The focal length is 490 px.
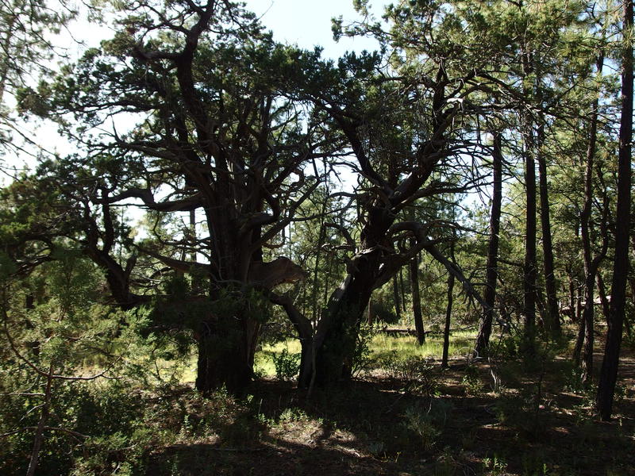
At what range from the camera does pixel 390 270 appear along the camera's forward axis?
421 inches

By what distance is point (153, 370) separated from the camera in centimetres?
1020

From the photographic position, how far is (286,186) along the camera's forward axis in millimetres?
11922

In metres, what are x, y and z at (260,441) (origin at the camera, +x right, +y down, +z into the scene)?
(-0.90, 3.22, 7.67)

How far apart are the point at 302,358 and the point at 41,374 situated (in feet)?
20.1

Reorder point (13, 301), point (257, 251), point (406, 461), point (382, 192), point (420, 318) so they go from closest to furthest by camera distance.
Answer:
point (13, 301)
point (406, 461)
point (382, 192)
point (257, 251)
point (420, 318)

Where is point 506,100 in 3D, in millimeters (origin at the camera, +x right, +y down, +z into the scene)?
(3613, -2639, 9297)

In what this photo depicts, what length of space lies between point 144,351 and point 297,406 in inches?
172

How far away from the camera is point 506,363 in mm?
7695

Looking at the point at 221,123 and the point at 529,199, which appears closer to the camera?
the point at 221,123

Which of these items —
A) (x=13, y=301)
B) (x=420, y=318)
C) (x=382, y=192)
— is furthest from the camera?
(x=420, y=318)

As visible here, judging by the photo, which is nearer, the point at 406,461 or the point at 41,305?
the point at 41,305

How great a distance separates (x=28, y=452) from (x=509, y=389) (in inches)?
325

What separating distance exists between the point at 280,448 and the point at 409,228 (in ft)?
16.8

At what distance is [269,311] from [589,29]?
25.0ft

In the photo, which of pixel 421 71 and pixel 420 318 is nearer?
pixel 421 71

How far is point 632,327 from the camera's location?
15.8 meters

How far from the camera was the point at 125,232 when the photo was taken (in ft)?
33.8

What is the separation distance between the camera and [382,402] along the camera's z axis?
31.0 feet

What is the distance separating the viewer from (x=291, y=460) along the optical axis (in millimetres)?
6957

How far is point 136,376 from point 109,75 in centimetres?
587

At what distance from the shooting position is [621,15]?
26.7 ft

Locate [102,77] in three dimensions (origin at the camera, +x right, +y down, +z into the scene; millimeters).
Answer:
(-4038, -3023, 9125)
